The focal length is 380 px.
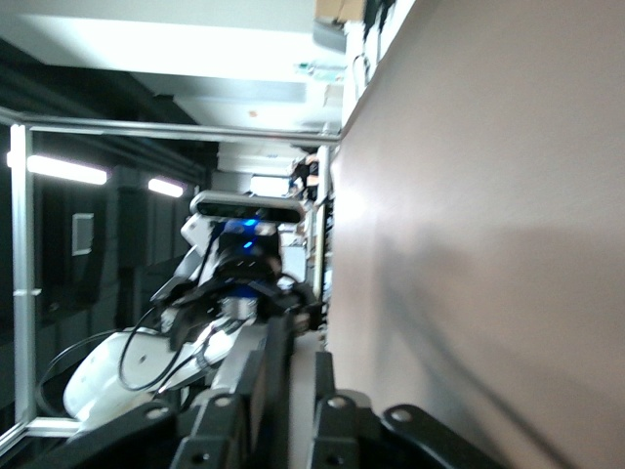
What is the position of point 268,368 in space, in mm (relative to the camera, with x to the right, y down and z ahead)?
(-20, 57, 162)

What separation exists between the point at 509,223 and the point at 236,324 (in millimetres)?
260

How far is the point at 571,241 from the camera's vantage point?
0.18m

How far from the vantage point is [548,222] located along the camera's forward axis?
0.651 feet

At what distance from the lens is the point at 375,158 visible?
700mm

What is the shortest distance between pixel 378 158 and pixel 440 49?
0.991 feet

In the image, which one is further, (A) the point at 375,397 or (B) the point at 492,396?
(A) the point at 375,397

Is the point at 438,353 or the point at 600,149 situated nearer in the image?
the point at 600,149

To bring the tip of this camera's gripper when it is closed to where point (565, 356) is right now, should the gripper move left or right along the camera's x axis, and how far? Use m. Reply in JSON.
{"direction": "right", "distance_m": 0.132}

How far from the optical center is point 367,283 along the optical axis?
0.71 metres

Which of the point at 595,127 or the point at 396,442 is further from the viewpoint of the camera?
the point at 595,127

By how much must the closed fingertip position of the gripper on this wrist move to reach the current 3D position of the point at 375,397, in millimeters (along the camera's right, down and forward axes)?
(107, 196, 433)

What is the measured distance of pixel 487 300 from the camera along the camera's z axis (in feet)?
0.85

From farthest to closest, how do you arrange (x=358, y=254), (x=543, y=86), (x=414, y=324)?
(x=358, y=254)
(x=414, y=324)
(x=543, y=86)

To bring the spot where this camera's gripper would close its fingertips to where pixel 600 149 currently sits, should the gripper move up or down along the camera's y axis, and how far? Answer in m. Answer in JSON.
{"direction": "up", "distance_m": 0.098}

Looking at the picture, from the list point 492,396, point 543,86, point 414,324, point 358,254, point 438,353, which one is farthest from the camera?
point 358,254

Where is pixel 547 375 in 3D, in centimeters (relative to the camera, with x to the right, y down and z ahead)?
(12.0, 7.2, 19.3)

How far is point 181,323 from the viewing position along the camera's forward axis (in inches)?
14.24

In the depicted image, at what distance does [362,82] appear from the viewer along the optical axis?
2.995ft

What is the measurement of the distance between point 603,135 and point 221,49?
2964 millimetres

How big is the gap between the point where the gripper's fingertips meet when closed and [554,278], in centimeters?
14.1

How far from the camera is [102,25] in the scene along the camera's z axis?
8.107 ft

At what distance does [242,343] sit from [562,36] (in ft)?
0.83

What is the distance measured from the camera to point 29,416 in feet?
4.70

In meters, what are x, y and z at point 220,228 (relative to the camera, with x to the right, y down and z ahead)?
(-0.102, -0.009, 0.405)

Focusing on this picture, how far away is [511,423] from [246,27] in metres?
2.67

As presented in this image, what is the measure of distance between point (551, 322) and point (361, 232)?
24.30 inches
